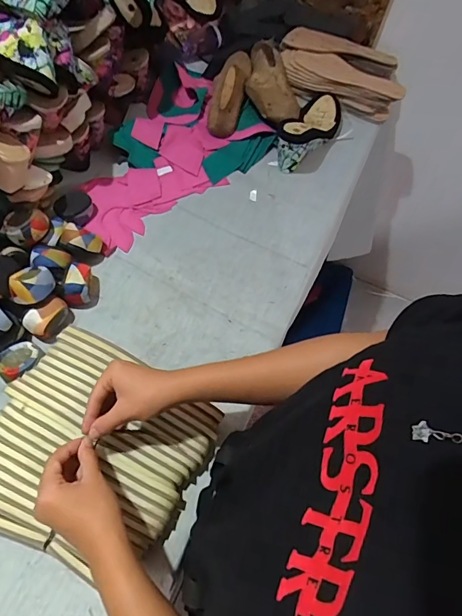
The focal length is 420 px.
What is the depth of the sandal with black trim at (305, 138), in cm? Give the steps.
Edges: (277, 158), (340, 105)
Physical size ≈ 15.8 cm
Size in the image = √((340 − 277)² + (158 − 105)²) = 82 px
Depth = focal length × physical size / size in the image = 420 × 15.8 / 82 = 80.9 cm
